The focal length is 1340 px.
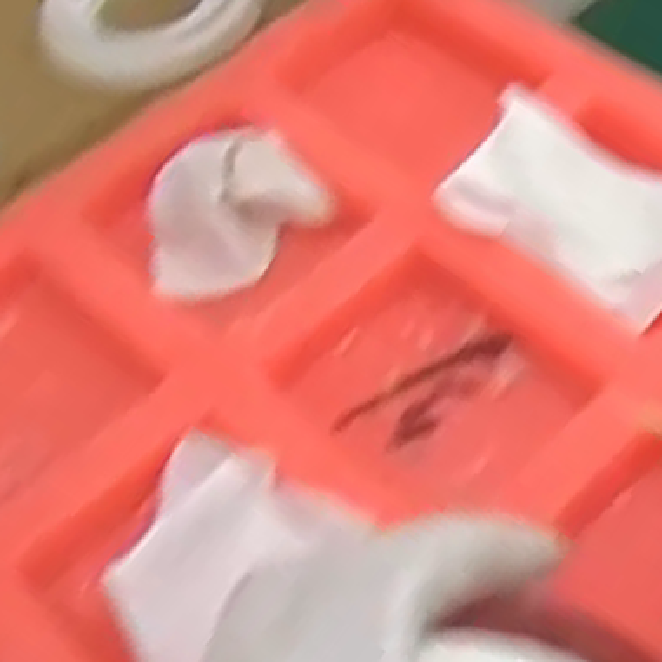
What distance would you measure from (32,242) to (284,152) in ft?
0.229

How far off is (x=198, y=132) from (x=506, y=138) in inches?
3.41

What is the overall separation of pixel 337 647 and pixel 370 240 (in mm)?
165

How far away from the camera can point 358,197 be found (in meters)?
0.355

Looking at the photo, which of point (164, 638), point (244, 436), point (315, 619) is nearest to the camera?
point (315, 619)

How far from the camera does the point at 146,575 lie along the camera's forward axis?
0.936 feet

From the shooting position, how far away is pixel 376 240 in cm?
34.8

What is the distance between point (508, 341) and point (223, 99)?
112 mm

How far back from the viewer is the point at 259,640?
0.208m

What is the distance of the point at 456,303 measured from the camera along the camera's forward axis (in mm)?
336

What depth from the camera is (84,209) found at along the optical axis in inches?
14.21

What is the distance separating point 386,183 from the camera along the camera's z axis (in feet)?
1.169

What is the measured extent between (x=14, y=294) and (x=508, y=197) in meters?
0.129

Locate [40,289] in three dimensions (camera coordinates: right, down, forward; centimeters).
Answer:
(-7.4, -1.1, 35.1)

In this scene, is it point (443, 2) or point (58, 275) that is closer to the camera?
point (58, 275)

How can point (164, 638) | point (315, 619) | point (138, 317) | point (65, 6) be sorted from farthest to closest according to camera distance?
1. point (65, 6)
2. point (138, 317)
3. point (164, 638)
4. point (315, 619)

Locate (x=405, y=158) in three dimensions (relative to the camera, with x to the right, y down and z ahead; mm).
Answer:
(20, -47, 361)

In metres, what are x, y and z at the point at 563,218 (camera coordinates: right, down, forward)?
(0.060, -0.029, 0.341)

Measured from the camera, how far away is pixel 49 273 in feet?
1.156

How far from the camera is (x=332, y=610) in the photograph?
204 millimetres

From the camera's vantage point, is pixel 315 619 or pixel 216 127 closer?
pixel 315 619

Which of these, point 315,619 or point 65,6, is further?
point 65,6

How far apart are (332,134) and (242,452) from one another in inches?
4.19
